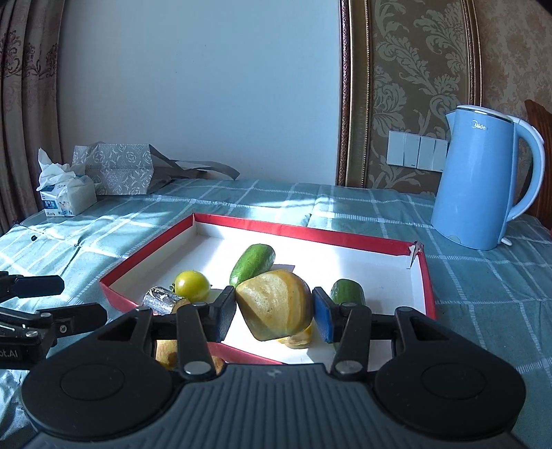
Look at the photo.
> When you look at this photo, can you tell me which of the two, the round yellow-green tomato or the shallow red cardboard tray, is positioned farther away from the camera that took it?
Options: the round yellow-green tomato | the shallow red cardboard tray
the shallow red cardboard tray
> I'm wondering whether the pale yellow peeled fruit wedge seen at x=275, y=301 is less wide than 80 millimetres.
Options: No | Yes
Yes
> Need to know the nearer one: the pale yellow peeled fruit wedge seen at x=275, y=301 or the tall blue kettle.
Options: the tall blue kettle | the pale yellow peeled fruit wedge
the pale yellow peeled fruit wedge
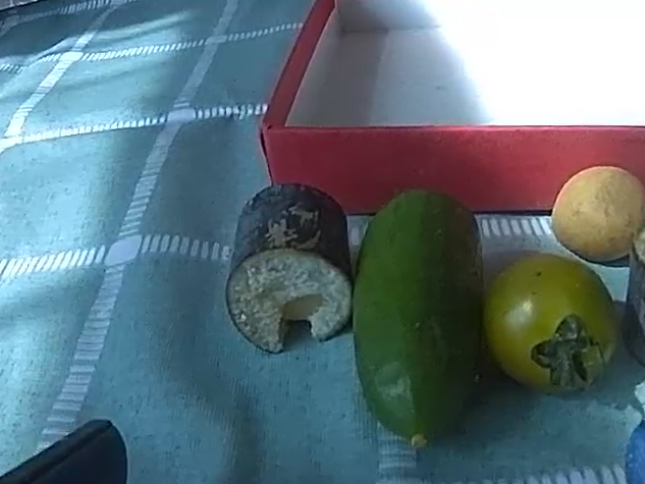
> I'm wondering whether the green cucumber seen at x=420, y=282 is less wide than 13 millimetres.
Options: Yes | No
No
